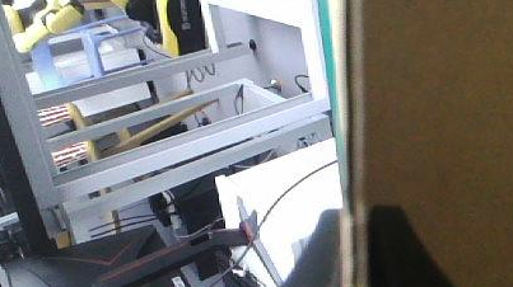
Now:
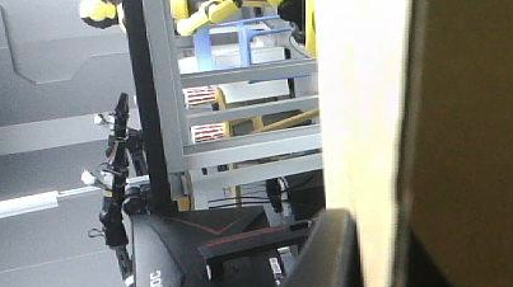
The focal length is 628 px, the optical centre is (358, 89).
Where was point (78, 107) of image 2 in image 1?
out of view
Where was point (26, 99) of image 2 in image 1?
out of view
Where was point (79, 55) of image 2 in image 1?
out of view
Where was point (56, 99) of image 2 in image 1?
out of view
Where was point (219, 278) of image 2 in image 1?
out of view
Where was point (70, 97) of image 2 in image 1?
out of view
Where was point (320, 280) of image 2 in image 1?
on the gripper
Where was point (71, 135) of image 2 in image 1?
out of view
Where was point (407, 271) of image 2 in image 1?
on the gripper
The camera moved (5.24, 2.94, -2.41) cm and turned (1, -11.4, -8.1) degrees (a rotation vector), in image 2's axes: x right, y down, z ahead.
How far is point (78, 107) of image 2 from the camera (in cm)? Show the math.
Match in image 1: out of view, so can't triangulate
Estimated depth ≈ 458.6 cm
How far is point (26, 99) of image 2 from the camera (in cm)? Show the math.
Match in image 1: out of view, so can't triangulate
Estimated depth ≈ 446.7 cm
